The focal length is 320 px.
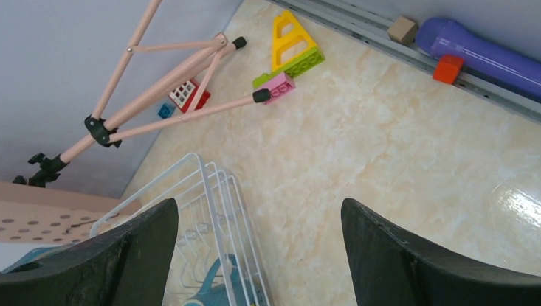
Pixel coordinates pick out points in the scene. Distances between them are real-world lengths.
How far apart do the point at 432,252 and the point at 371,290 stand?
3.1cm

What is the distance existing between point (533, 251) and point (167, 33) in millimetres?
676

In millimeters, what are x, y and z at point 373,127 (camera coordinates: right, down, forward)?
(146, -36, 455)

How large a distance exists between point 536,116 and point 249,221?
41.0cm

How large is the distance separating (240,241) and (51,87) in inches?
17.37

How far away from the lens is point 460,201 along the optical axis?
372 mm

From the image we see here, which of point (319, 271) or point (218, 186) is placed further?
point (218, 186)

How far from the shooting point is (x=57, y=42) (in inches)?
21.38

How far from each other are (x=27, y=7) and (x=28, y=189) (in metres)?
0.30

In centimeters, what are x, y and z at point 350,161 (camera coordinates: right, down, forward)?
(11.6, 1.2, 46.1)

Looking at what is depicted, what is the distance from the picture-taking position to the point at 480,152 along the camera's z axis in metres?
0.37

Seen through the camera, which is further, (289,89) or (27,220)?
(27,220)

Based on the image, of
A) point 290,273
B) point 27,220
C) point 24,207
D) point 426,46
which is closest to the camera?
point 426,46

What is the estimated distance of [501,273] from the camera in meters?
0.07

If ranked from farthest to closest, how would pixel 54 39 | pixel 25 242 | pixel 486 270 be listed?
1. pixel 25 242
2. pixel 54 39
3. pixel 486 270

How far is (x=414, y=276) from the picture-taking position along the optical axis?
77 mm

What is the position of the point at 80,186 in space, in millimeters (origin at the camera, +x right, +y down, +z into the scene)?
(-435, 78, 718)

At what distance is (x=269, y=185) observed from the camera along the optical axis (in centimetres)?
53.2

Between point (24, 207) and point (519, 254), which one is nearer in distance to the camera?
point (519, 254)

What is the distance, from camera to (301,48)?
1.833ft

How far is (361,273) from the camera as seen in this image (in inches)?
4.63

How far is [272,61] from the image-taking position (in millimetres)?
577

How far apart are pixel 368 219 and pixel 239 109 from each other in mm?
522
